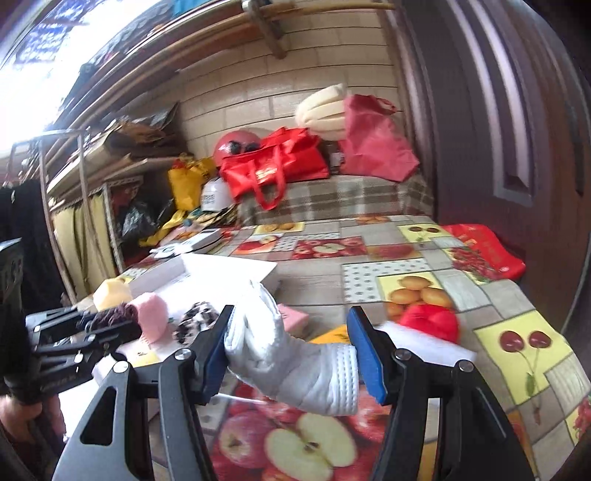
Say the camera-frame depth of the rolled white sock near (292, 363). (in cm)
Roughly 9.2 centimetres from the viewpoint.
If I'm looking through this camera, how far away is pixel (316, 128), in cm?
That's 81.3 centimetres.
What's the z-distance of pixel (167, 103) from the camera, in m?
The depth is 1.080 metres.
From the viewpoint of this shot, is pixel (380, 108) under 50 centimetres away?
No
